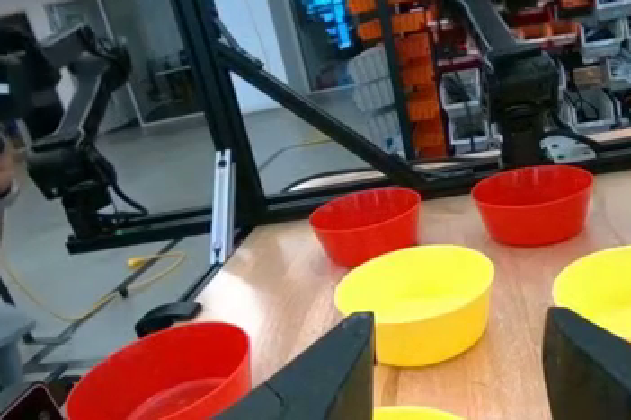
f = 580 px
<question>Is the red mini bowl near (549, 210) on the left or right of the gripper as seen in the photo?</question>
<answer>right</answer>
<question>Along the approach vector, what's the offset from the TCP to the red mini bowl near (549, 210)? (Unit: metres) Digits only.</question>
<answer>0.405</answer>
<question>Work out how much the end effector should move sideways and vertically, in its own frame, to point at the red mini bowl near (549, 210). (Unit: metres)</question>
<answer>0.126 right / 0.111 down</answer>
